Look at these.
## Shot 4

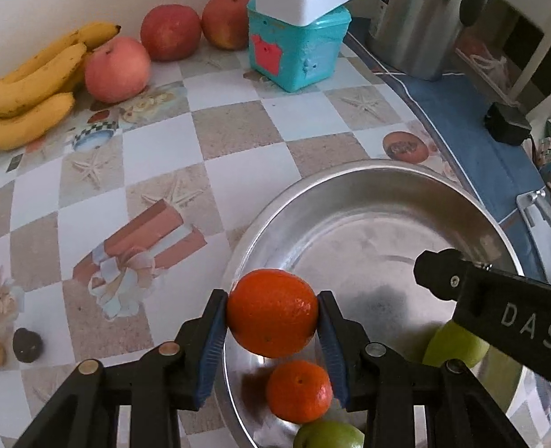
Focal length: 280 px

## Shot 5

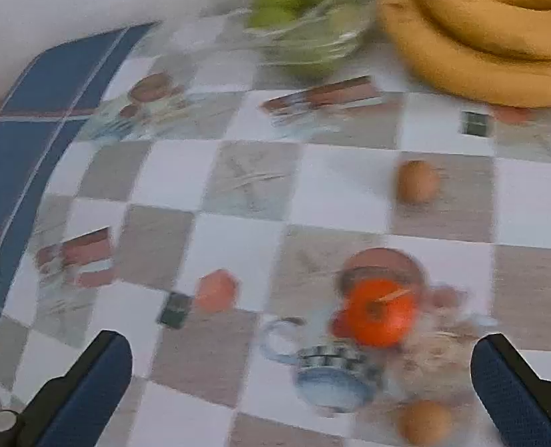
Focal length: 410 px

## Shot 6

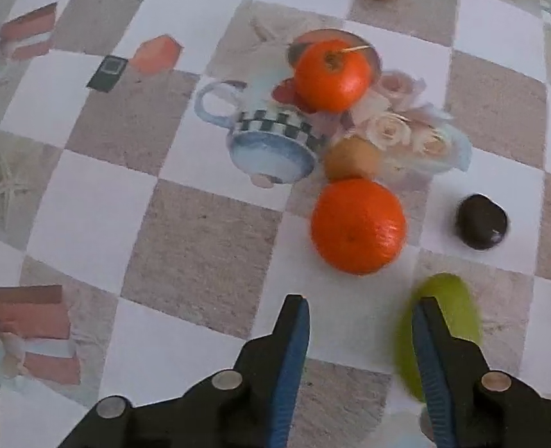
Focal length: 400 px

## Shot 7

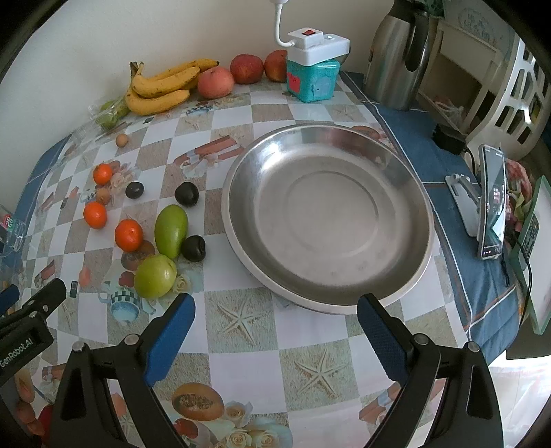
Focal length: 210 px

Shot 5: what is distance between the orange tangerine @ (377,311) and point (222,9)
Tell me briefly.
Roughly 35.9 centimetres in a straight line.
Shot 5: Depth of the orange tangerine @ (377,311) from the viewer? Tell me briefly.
Close to 19.7 centimetres.
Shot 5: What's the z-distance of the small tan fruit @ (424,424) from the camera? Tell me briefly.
About 17.5 centimetres from the camera.
